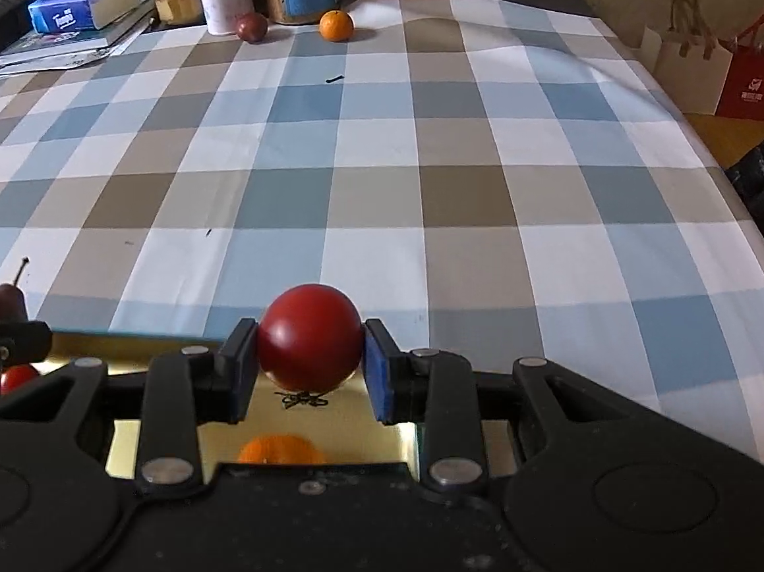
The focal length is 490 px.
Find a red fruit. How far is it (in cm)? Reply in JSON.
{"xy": [310, 336], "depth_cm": 13.0}
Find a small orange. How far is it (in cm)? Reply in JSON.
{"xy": [336, 26], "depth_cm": 52.2}
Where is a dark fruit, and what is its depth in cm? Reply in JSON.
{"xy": [252, 26], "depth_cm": 54.4}
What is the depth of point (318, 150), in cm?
39.2
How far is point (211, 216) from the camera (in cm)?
35.1
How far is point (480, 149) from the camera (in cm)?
37.1
